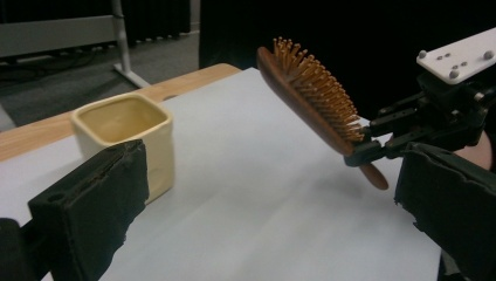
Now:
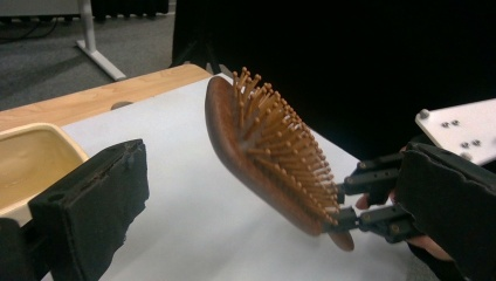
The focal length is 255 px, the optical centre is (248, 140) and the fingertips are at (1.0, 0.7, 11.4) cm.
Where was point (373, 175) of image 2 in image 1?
[392, 115]
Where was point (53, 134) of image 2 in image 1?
[140, 101]
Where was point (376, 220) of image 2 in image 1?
[398, 145]
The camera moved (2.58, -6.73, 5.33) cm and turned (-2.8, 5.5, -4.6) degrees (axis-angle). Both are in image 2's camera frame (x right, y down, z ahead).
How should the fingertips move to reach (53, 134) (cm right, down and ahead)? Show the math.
Same point in image 1: (140, 101)
Lens distortion: small
Corrected for the turn = (140, 101) rotated by (2.8, -5.5, 4.6) degrees = (113, 76)
Parallax in x = 113 - 53 = 60 px
Pixels from centre = 113 - 248 = -135 px
Depth = (focal length * move right - pixels from centre * move ahead) / parallax = (255 * 2.58 - (-135) * 5.33) / 60 = (657.9 - (-719.55)) / 60 = 1377.45 / 60 = 23.0 cm
Right of the camera ≈ -17.8 cm
Down from the camera ≈ -0.6 cm
Offset = (right, down, depth) - fingertips = (-17.8, -0.6, 23.0) - (1.0, 0.7, 11.4) = (-18.8, -1.3, 11.6) cm
If I closed now, would that point be between the fingertips? no
